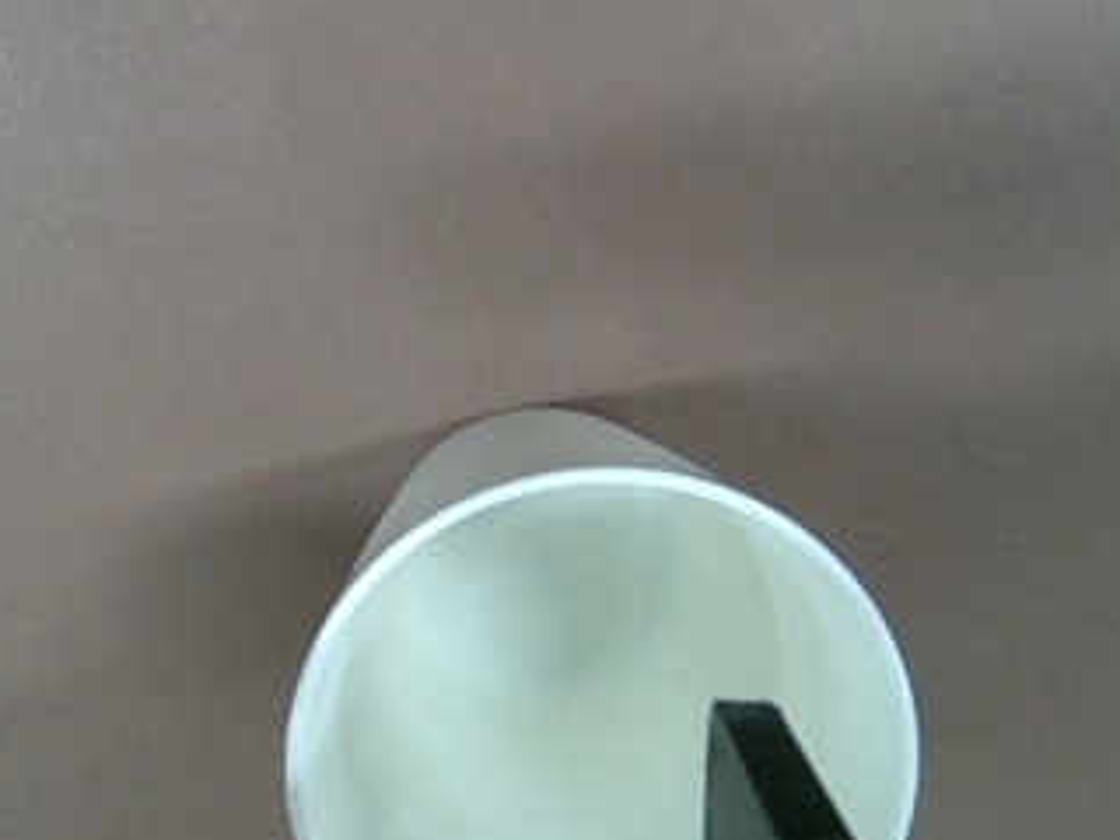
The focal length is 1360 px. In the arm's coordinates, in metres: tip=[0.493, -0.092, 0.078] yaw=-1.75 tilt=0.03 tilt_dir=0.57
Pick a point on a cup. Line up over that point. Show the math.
Cup: at (565, 589)
Going straight down, the gripper lands at: (308, 769)
Gap right in the image ≈ 0.040 m
Gap up in the image ≈ -0.003 m
Image right, in the arm's axes = (cos(yaw), sin(yaw)) = (cos(-1.75), sin(-1.75)) = (-0.178, -0.984)
Image up, in the arm's axes = (-sin(yaw), cos(yaw)) = (0.984, -0.178)
Move = gap right × image right + gap up × image up = 0.040 × (-0.178, -0.984) + (-0.003) × (0.984, -0.178) = (-0.010, -0.039) m
Target = tip + move = (0.493, -0.092) + (-0.010, -0.039) = (0.483, -0.131) m
Distance to move = √((-0.010)² + (-0.039)²) = 0.040 m
Lined up already (within 0.02 m)? 0.040 ≥ 0.02, so no
